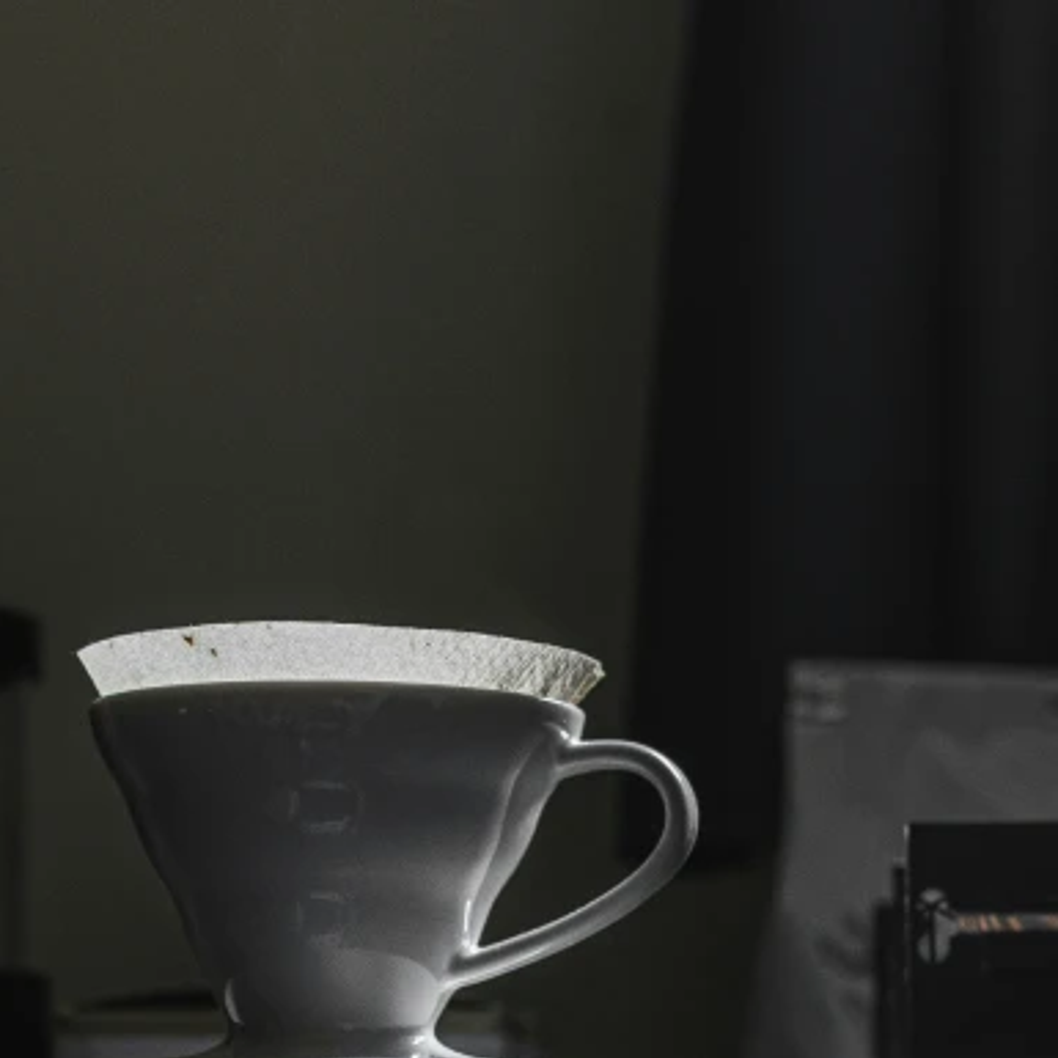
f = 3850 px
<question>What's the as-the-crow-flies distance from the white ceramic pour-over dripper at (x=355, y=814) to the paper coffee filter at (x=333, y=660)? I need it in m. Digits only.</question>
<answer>0.041</answer>
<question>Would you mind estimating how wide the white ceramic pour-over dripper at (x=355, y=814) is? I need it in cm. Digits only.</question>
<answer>12.8</answer>
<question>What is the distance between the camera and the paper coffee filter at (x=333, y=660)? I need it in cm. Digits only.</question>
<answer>87.2</answer>
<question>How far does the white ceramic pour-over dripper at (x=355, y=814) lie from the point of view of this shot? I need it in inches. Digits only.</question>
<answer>33.6</answer>
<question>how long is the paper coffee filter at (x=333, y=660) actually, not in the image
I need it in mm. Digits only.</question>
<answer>120</answer>
